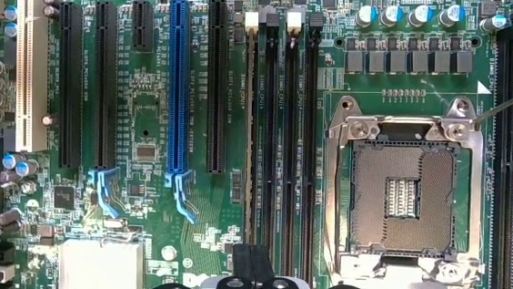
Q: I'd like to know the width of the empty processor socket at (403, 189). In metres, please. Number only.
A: 0.048
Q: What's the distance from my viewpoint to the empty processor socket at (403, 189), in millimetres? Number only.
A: 182
